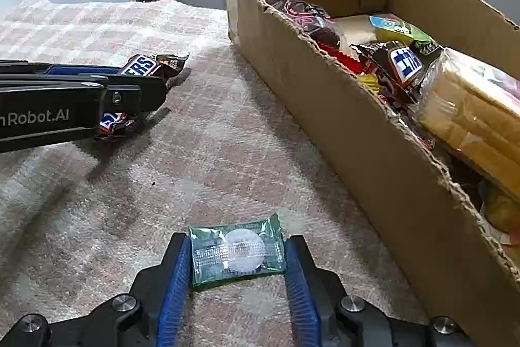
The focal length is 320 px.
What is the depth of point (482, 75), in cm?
9.9
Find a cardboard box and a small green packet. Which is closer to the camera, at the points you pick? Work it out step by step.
Cardboard box: pixel (441, 252), depth ≈ 8.0 cm
Small green packet: pixel (230, 250), depth ≈ 12.0 cm
Compare the depths: 8.0 < 12.0
Closer to the camera: cardboard box
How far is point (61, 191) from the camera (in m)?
0.143
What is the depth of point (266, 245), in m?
0.122
